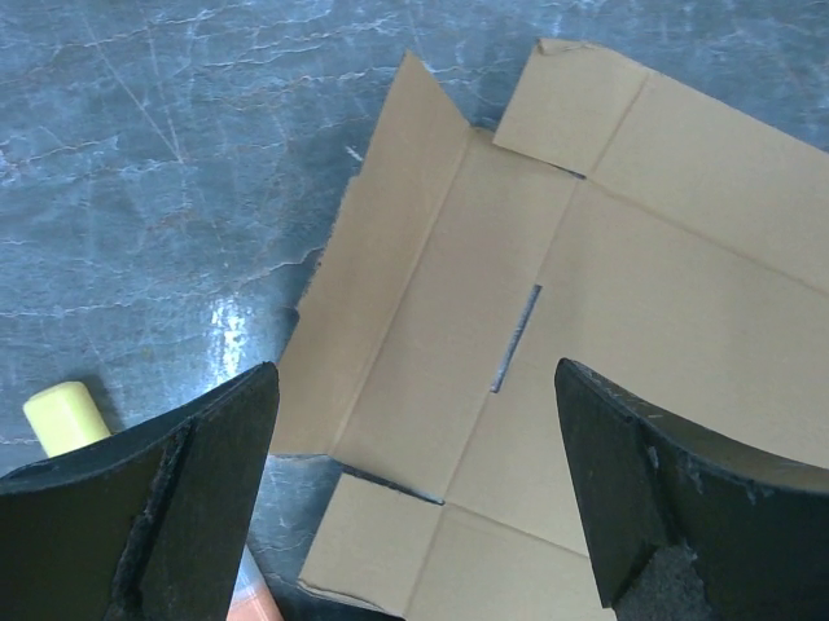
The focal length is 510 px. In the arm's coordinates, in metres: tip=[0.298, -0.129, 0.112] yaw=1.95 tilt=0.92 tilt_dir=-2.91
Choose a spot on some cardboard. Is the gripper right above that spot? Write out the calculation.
Cardboard: at (661, 219)
Where the gripper would land: (379, 355)
Offset right in the picture ≈ 0.152 m
Offset up in the picture ≈ 0.072 m
Picture right, in the arm's axes = (cos(yaw), sin(yaw)) = (cos(1.95), sin(1.95)) = (-0.370, 0.929)
Picture up, in the arm's axes = (-sin(yaw), cos(yaw)) = (-0.929, -0.370)
Move = offset right × picture right + offset up × picture up = 0.152 × (-0.370, 0.929) + 0.072 × (-0.929, -0.370) = (-0.123, 0.115) m
Goal = tip + move = (0.298, -0.129) + (-0.123, 0.115) = (0.175, -0.014) m
Distance to move = √((-0.123)² + 0.115²) = 0.168 m
Lined up (within 0.02 m)? 0.168 ≥ 0.02, so no
